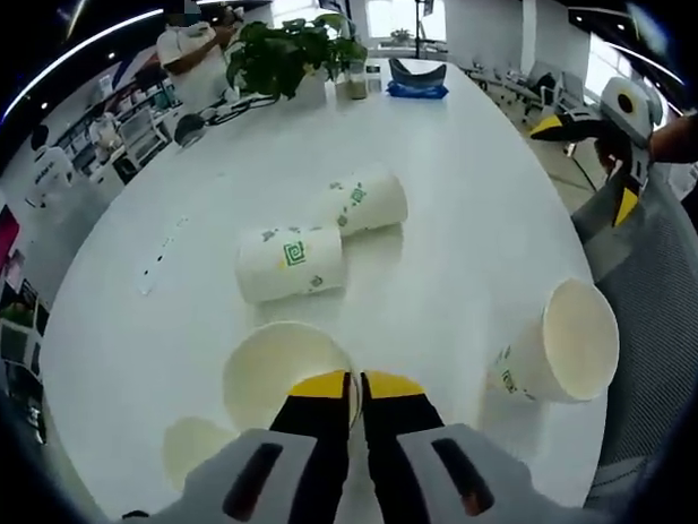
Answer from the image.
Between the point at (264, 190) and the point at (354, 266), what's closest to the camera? the point at (354, 266)
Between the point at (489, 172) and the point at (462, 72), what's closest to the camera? the point at (489, 172)
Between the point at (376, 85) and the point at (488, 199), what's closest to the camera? the point at (488, 199)
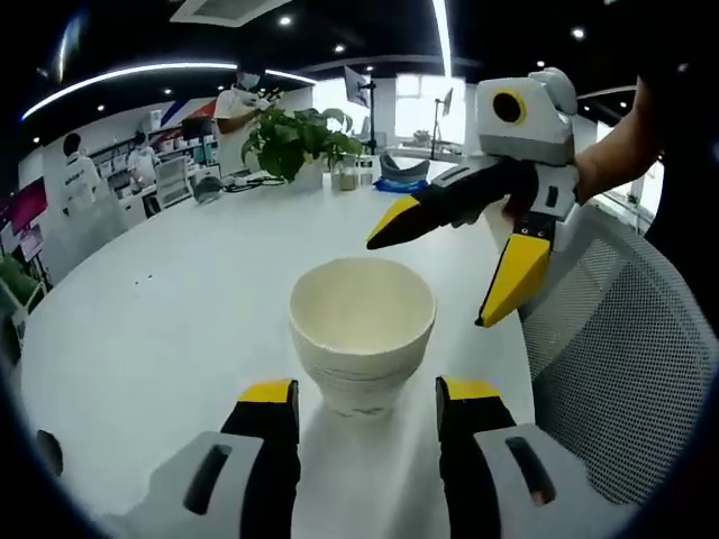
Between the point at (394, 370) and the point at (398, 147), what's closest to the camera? the point at (394, 370)
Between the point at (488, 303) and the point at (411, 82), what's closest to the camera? the point at (488, 303)
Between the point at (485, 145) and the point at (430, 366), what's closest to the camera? the point at (485, 145)
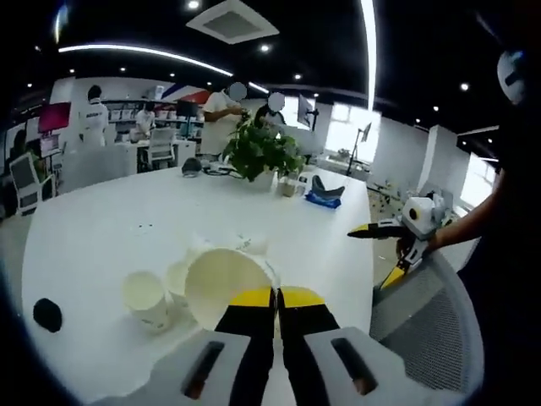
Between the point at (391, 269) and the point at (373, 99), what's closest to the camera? the point at (391, 269)
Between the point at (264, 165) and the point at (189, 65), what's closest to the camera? the point at (264, 165)
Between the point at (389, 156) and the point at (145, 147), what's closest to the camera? the point at (145, 147)
